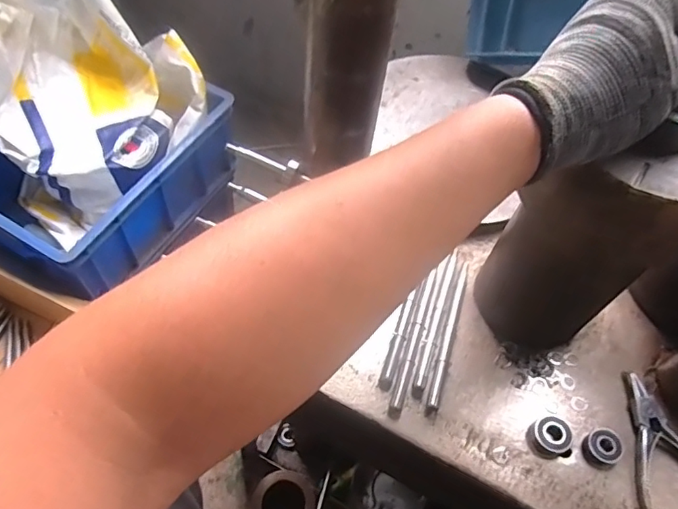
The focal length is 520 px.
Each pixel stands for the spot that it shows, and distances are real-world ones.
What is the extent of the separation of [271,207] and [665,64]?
0.215 metres

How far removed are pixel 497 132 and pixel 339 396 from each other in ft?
0.899

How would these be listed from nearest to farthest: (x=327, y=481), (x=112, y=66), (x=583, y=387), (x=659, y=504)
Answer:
1. (x=659, y=504)
2. (x=583, y=387)
3. (x=327, y=481)
4. (x=112, y=66)

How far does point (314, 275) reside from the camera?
0.755 feet

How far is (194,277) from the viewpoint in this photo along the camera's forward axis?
212mm

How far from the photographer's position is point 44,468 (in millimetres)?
168

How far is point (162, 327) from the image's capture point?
7.76 inches

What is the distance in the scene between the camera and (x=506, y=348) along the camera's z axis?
50.4 centimetres

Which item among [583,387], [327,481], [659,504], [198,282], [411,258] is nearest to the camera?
[198,282]

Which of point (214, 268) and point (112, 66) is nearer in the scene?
point (214, 268)

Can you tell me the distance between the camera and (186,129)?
87.9 centimetres

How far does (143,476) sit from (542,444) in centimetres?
36.6

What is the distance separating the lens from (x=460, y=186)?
27.6 centimetres

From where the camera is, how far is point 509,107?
28.7 centimetres

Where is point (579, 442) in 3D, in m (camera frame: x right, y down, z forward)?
(0.216, 0.171, 0.454)

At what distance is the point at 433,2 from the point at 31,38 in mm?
659

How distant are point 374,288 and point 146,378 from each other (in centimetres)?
11.5

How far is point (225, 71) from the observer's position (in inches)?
51.72

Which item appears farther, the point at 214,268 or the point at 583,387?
the point at 583,387

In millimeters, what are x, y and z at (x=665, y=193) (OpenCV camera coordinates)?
(197, -33, 332)

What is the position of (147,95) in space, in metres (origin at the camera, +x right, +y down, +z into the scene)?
(-0.318, -0.252, 0.903)

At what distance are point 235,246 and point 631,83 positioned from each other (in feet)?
0.725

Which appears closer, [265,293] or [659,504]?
[265,293]
